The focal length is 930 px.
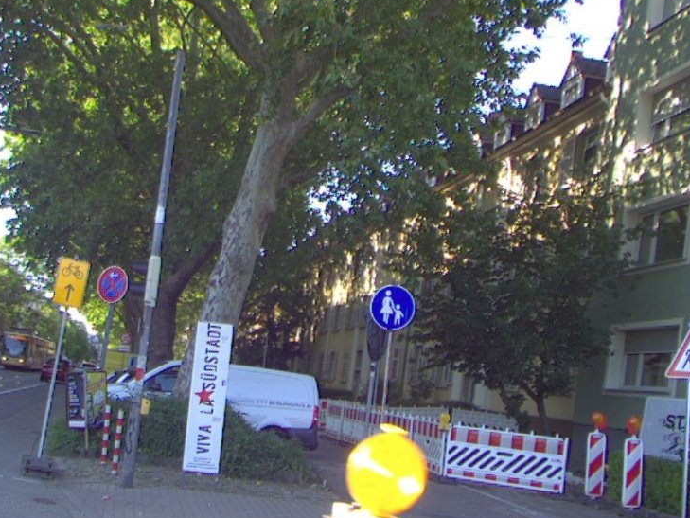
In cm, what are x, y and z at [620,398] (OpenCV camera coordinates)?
(657, 333, 2380)

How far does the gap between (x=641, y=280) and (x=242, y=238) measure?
376 inches

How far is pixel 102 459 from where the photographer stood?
13.3 meters

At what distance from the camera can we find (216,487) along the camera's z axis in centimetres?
1344

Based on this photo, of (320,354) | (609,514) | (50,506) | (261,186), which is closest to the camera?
(50,506)

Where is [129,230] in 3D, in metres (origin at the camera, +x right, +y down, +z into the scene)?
(-9.29, -1.19, 39.59)

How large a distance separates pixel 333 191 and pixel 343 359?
1395 inches

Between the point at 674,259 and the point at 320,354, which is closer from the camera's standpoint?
the point at 674,259

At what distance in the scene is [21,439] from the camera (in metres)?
17.7

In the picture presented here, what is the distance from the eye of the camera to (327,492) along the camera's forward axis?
14.7 meters

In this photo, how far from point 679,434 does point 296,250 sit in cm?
2303

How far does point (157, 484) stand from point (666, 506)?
8.00 meters

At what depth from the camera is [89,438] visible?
47.5 ft

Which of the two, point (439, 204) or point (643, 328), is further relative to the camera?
point (643, 328)

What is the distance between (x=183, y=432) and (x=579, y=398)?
13.9 metres

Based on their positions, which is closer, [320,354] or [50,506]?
[50,506]

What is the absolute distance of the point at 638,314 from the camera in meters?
23.7

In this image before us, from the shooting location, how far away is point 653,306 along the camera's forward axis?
23084mm

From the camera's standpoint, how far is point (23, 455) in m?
14.6

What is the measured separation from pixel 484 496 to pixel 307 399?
4.60 meters

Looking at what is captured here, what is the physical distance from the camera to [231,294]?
16.8 m

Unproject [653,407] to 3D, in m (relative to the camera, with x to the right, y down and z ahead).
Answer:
(6.30, 3.03, 20.42)

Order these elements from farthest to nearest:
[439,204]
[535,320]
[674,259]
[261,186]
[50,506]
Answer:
[674,259]
[535,320]
[439,204]
[261,186]
[50,506]
